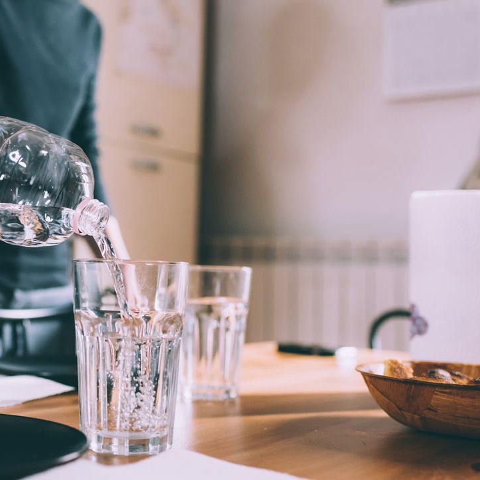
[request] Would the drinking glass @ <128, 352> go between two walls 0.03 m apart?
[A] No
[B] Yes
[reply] [A]
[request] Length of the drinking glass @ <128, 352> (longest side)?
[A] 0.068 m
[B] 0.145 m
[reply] [B]
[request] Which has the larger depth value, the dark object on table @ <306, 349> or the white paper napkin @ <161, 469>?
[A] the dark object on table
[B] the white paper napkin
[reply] [A]
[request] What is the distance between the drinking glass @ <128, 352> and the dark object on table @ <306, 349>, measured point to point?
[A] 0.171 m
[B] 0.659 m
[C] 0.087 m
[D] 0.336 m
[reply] [B]
